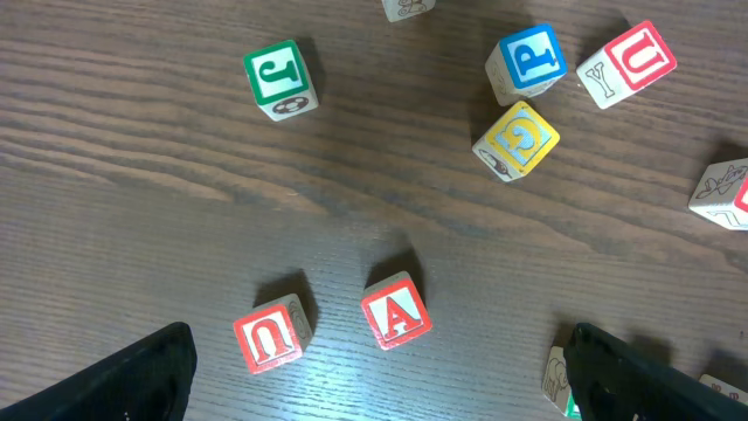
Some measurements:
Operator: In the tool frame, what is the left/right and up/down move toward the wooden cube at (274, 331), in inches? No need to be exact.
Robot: left by 2in, down by 3in
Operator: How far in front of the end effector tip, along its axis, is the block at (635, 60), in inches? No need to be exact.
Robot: 6in
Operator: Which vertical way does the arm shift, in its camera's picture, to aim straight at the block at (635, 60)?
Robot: up
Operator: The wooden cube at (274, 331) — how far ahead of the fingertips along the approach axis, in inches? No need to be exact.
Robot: 3in
